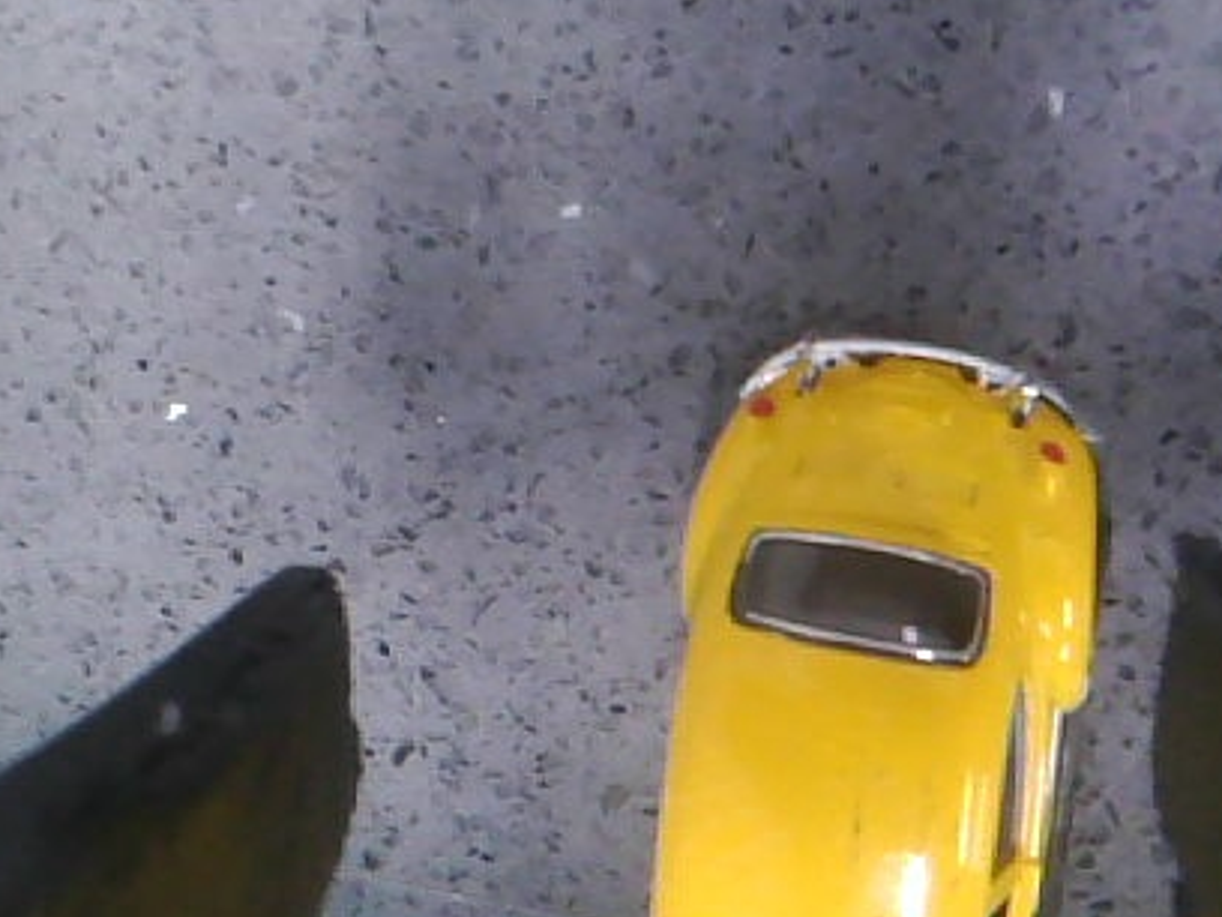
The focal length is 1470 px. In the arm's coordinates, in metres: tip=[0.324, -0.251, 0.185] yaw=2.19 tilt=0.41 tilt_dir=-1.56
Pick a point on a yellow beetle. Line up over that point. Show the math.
Yellow beetle: pixel (897, 543)
Where the gripper would land: (805, 654)
Error right in the picture ≈ 0.007 m
Error up in the picture ≈ 0.010 m
Picture right, in the arm's axes = (cos(yaw), sin(yaw)) = (cos(2.19), sin(2.19)) = (-0.580, 0.814)
Picture up, in the arm's axes = (-sin(yaw), cos(yaw)) = (-0.814, -0.580)
Move = error right × picture right + error up × picture up = 0.007 × (-0.580, 0.814) + 0.010 × (-0.814, -0.580) = (-0.012, 0.000) m
Target = tip + move = (0.324, -0.251) + (-0.012, 0.000) = (0.312, -0.251) m
Distance to move = √((-0.012)² + 0.000²) = 0.012 m
Lined up before the move (within 0.02 m)? 0.012 < 0.02, so yes
